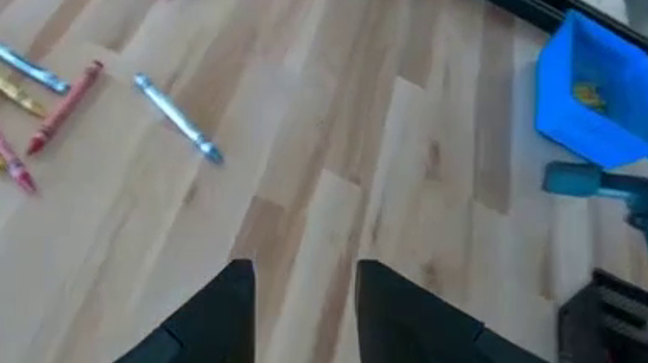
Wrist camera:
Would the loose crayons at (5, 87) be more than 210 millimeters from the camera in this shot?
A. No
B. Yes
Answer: B
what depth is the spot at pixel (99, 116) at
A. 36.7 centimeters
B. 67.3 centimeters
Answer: A
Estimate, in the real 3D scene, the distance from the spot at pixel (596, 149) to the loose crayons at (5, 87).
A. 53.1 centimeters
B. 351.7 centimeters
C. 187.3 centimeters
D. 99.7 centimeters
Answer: A
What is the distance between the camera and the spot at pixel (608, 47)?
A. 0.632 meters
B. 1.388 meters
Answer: A
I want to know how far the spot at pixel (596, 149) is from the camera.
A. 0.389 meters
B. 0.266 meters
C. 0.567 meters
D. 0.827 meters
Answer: C
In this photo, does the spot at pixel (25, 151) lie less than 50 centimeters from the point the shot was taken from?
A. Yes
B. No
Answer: A
